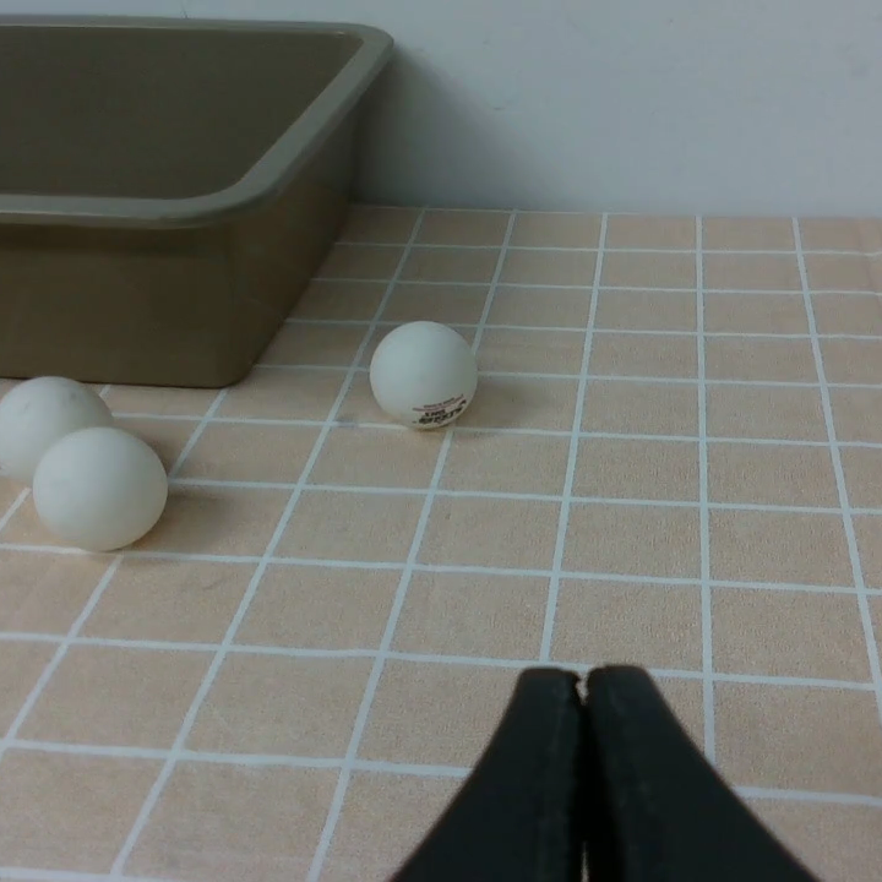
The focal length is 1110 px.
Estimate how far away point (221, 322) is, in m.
0.419
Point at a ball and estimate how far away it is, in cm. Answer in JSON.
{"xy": [420, 365], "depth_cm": 40.0}
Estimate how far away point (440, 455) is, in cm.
40.8
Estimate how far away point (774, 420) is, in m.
0.421
